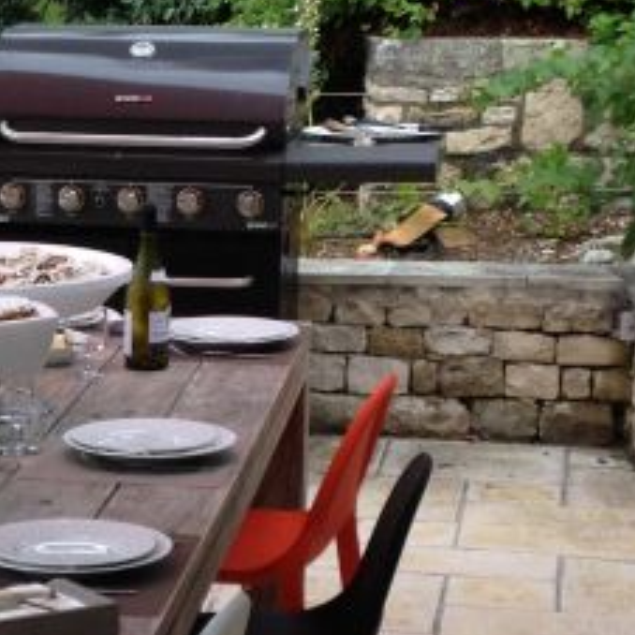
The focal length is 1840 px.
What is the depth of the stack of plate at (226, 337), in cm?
366.0
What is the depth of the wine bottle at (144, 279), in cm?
347.3
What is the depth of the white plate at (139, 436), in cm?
291.6
